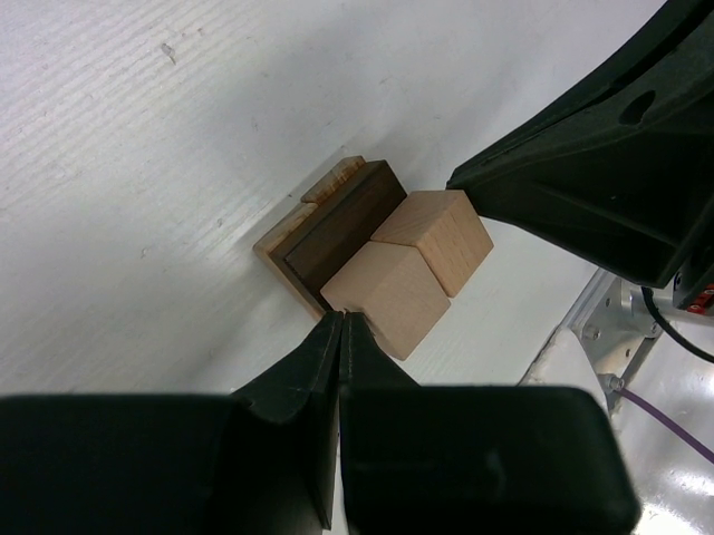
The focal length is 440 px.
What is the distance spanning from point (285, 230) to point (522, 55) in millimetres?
206

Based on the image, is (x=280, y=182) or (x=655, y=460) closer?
(x=280, y=182)

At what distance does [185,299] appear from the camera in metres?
0.178

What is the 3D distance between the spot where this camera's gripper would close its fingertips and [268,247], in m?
0.056

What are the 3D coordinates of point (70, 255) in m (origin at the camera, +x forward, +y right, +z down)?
(0.154, -0.105, -0.005)

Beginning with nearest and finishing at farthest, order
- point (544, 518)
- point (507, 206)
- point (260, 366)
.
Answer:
point (544, 518)
point (507, 206)
point (260, 366)

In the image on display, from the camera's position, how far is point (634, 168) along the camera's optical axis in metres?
0.134

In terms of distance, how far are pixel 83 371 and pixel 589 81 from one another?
0.210m

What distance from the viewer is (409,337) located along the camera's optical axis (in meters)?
0.174

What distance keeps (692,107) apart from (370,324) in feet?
0.386

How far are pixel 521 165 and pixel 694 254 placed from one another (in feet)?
0.202

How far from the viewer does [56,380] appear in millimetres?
155

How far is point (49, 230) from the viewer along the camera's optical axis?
0.150m

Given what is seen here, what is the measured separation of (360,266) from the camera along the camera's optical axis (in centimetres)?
17.9

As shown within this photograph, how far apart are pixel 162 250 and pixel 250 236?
1.44 inches

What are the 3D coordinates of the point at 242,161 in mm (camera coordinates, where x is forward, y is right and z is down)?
(186, -52, -47)

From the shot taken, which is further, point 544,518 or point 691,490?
point 691,490

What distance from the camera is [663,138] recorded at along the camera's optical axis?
0.396 ft

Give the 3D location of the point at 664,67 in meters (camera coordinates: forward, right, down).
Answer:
(0.114, 0.080, -0.054)

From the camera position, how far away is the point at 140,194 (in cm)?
16.5

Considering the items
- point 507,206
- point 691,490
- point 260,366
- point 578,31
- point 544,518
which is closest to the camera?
point 544,518

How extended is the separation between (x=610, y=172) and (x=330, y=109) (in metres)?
0.125

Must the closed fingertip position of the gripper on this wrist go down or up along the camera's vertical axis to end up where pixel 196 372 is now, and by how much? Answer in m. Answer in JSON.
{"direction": "down", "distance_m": 0.019}

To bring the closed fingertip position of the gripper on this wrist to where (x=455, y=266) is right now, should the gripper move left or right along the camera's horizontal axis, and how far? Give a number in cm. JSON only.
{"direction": "right", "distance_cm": 4.6}

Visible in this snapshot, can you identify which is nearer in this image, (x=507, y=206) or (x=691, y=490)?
(x=507, y=206)

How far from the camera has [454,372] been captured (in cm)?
27.3

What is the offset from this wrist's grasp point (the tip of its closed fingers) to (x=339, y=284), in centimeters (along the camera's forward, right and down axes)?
(2.9, -0.2, -1.9)
